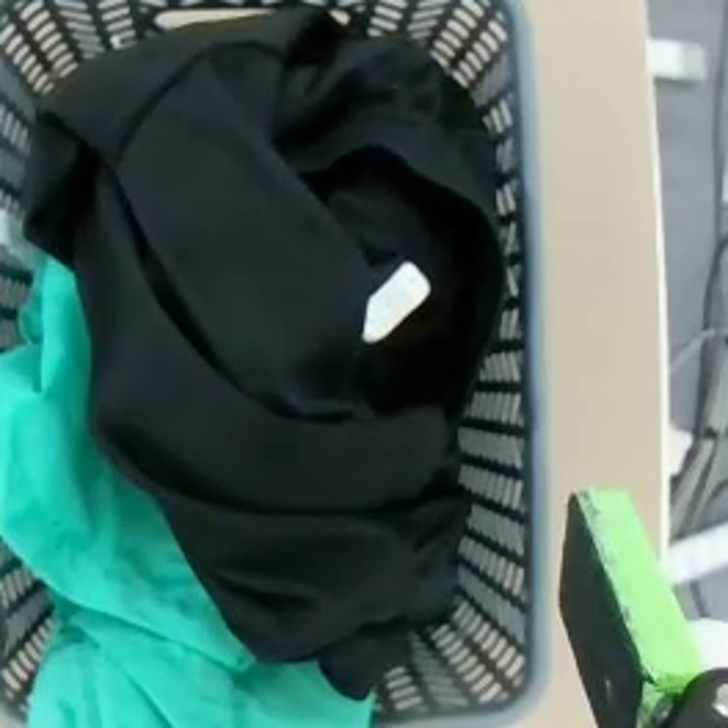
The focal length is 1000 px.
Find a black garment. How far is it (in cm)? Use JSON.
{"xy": [233, 177], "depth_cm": 30.8}
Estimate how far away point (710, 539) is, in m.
1.392
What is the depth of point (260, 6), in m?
0.403
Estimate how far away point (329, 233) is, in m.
0.312
